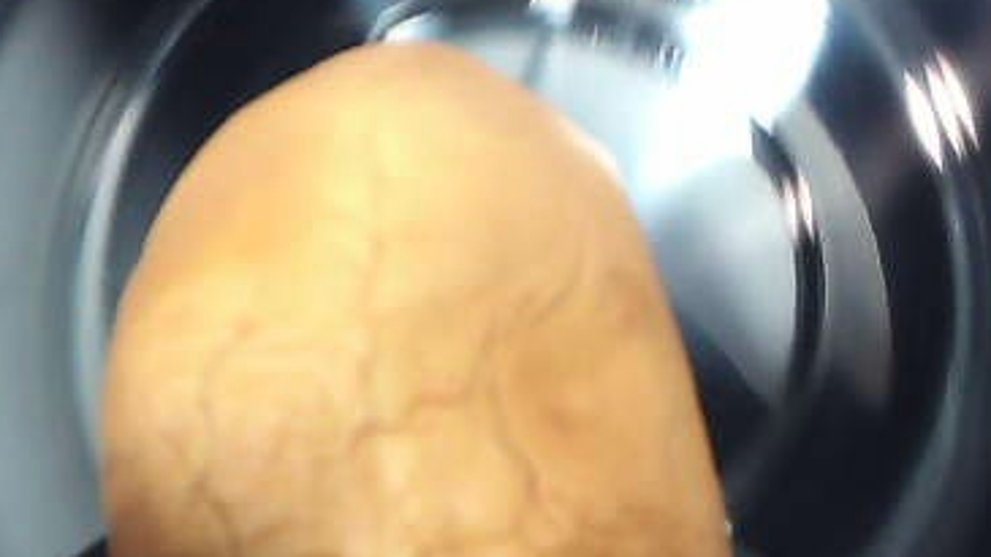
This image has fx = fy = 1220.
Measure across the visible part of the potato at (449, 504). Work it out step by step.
Actual size ~ 4.8 cm
Opposite edges: (111, 522), (721, 490)
Apparent size = sqrt((721 - 111)**2 + (522 - 490)**2) = 611 px
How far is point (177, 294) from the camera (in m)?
0.093
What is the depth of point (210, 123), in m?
0.280
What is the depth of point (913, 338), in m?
0.261
